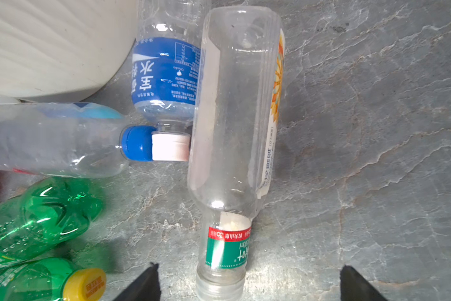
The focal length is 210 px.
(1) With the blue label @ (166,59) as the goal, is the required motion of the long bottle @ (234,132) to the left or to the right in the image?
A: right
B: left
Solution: B
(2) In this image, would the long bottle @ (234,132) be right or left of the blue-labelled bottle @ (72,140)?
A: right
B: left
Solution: A
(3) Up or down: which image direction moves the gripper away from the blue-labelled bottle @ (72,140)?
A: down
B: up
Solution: A
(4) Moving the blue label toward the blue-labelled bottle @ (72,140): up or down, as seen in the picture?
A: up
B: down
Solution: B
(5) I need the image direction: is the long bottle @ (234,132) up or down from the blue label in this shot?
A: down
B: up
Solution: A
